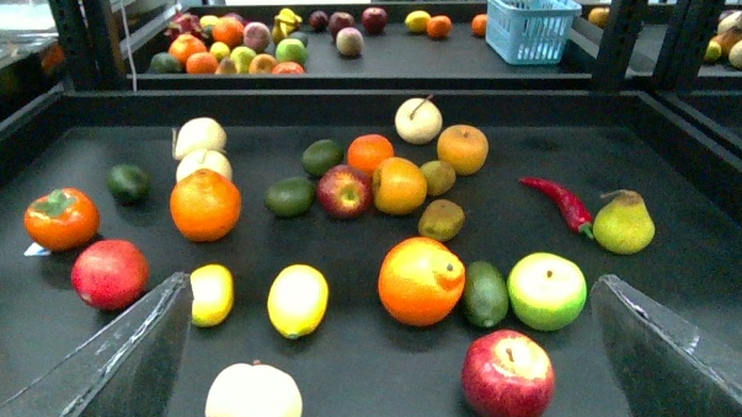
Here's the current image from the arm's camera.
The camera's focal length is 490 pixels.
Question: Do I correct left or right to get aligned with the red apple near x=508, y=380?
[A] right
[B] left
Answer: [A] right

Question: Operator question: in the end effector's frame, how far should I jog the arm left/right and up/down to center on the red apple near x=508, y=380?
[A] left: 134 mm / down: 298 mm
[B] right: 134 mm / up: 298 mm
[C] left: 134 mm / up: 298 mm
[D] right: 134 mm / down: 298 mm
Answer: [D] right: 134 mm / down: 298 mm

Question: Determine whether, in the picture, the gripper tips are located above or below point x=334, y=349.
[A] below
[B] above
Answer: [B] above

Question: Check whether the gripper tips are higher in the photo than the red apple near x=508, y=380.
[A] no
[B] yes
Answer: [B] yes

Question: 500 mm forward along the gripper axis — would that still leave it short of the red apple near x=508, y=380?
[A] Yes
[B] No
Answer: [B] No

